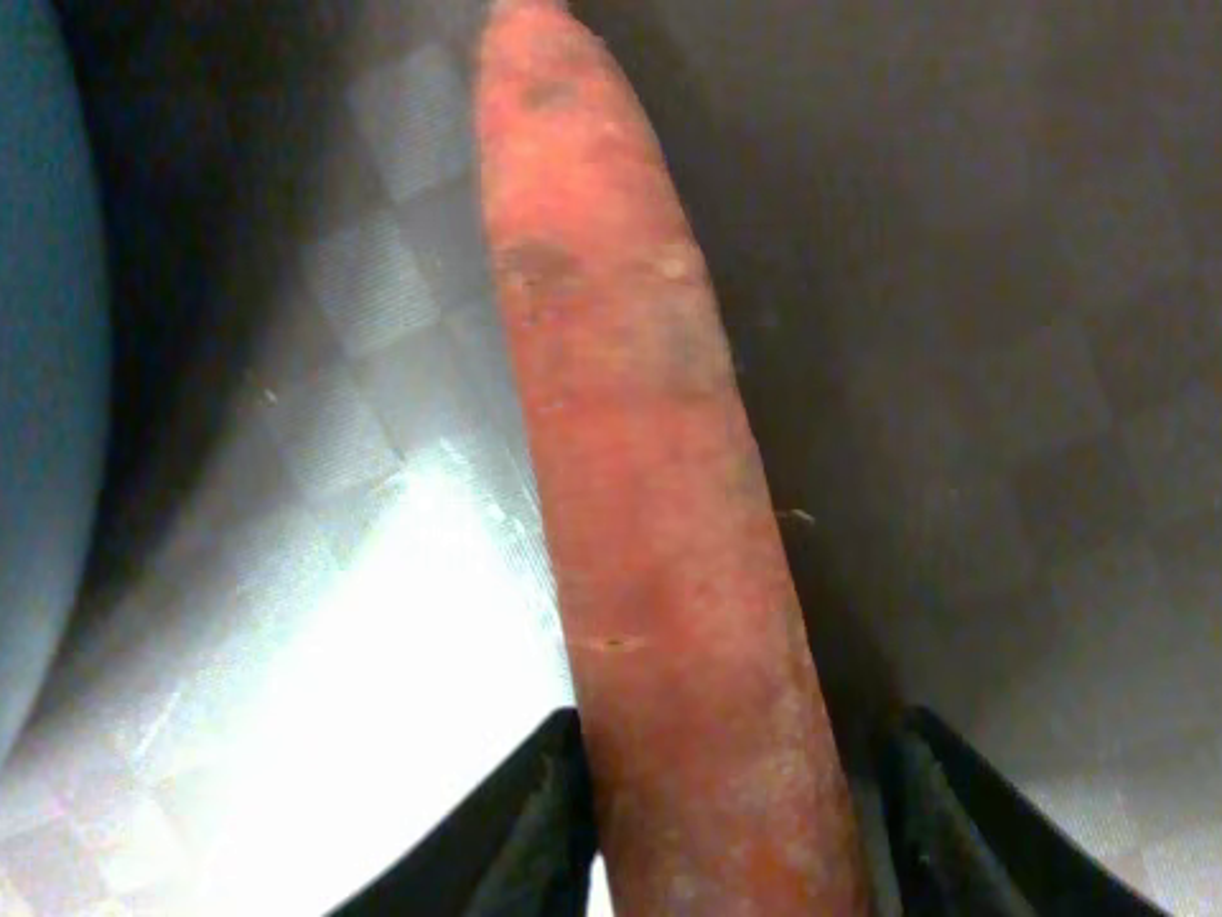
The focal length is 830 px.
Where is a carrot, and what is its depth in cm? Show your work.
Position in the image: (721, 798)
Endpoints: (537, 485), (754, 442)
Size in the image = sqrt((754 - 537)^2 + (485 - 442)^2) = 221 px
Real size: about 2.2 cm
Depth = focal length * real size / size in the image = 830 * 2.2 / 221 = 8.3 cm
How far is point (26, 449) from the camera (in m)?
0.07
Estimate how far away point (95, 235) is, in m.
0.08
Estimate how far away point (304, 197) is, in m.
0.09
